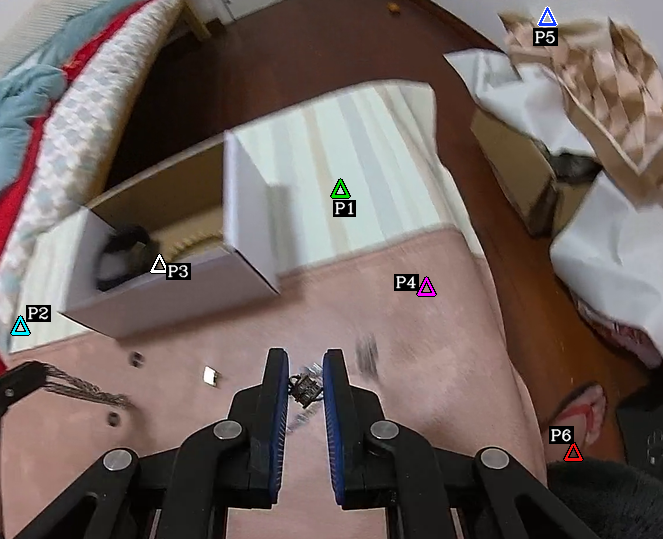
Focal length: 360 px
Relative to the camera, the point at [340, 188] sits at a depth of 12 inches.
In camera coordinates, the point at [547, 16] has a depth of 23 inches.
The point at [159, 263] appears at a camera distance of 13 inches.
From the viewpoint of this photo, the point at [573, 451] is 17 inches away.
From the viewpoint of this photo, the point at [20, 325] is 14 inches away.
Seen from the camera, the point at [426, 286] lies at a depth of 10 inches.
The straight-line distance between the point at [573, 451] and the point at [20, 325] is 35 inches.
